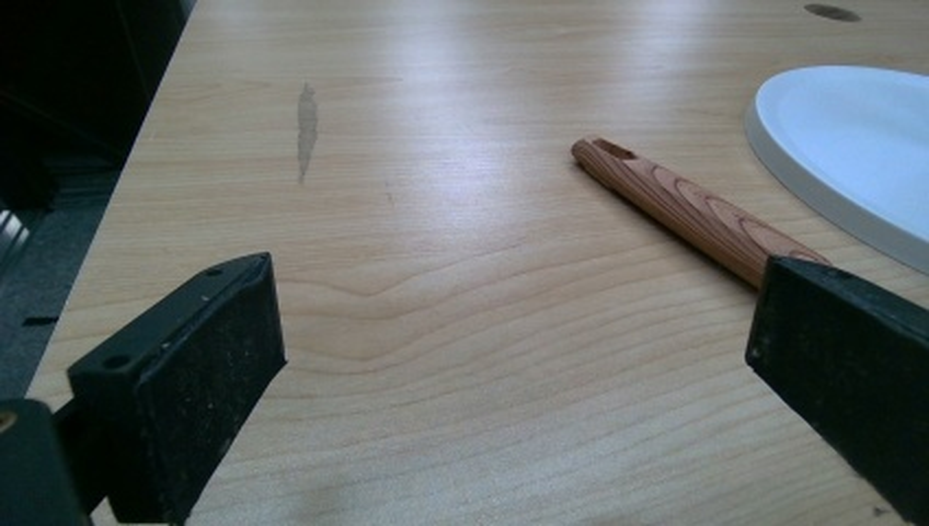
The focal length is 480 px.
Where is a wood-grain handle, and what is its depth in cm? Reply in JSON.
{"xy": [717, 226], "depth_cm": 17.3}
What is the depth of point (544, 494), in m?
0.116
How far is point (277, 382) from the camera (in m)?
0.133
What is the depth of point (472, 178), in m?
0.208
